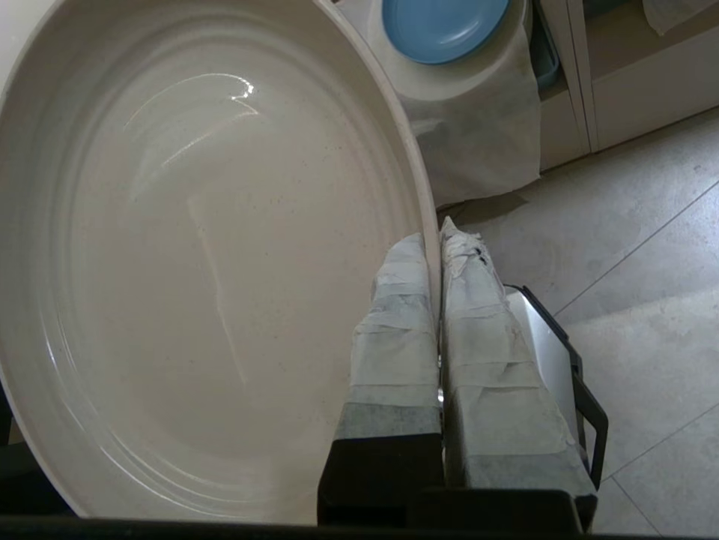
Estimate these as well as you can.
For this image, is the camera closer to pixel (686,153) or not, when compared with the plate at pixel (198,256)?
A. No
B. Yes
A
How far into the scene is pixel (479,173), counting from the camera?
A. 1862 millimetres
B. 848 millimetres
B
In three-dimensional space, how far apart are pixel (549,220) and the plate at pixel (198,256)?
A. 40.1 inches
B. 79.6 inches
A
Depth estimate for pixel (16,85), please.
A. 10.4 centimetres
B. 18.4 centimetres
B
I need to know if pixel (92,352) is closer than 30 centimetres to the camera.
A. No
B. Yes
B
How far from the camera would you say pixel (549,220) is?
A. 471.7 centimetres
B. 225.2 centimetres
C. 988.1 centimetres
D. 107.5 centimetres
D
